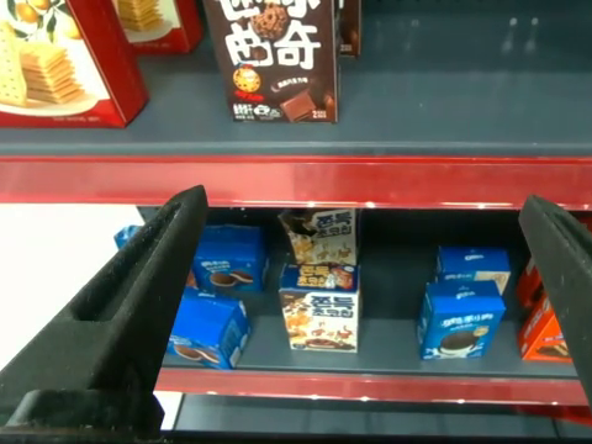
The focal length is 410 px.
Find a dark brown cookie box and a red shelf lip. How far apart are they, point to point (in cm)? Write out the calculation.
Dark brown cookie box: at (273, 61), depth ≈ 30.0 cm
Red shelf lip: at (332, 179), depth ≈ 31.5 cm
Offset in the image plane ≈ 9.7 cm
Depth offset = 31.5 − 30.0 = 1.5 cm
Distance = √(offset in the image plane² + depth offset²) = √(9.7² + 1.5²) = 9.8 cm
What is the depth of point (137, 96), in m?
0.35
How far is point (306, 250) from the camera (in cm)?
70.0
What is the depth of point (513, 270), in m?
0.74
